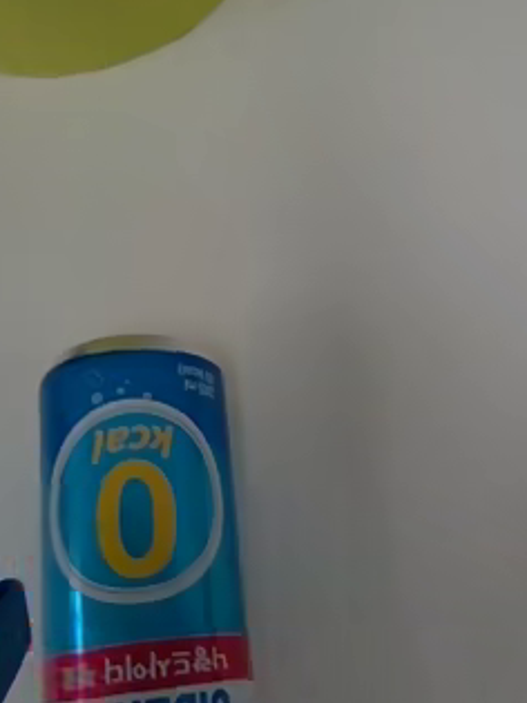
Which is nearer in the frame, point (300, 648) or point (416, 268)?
point (300, 648)

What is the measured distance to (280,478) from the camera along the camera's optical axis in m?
0.28

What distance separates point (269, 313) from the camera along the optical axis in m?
0.30

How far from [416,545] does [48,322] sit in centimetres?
14.2

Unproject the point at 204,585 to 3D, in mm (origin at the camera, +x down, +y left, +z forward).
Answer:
(59, 15, 224)

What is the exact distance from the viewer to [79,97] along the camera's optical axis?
1.099 feet

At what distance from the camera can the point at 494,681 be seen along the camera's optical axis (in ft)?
0.81

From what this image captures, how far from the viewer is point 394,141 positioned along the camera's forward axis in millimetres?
314

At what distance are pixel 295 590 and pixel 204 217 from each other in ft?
0.43

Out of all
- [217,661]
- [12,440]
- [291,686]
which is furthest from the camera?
[12,440]

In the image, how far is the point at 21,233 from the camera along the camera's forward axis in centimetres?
31.6

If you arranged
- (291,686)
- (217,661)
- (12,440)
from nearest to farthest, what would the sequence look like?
1. (217,661)
2. (291,686)
3. (12,440)

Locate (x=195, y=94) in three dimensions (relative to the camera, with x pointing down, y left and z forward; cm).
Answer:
(-9.6, 2.5, 33.0)

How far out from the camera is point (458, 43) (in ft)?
1.07

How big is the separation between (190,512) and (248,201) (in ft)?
0.41

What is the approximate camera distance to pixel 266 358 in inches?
11.42

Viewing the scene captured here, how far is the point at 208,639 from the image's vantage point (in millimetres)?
220

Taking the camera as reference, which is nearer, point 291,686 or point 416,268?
point 291,686

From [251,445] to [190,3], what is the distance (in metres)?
0.17

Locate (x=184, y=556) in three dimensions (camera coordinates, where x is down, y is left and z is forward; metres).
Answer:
(0.052, 0.020, 0.224)

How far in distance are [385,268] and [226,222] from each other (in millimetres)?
58

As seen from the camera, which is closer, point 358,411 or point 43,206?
point 358,411
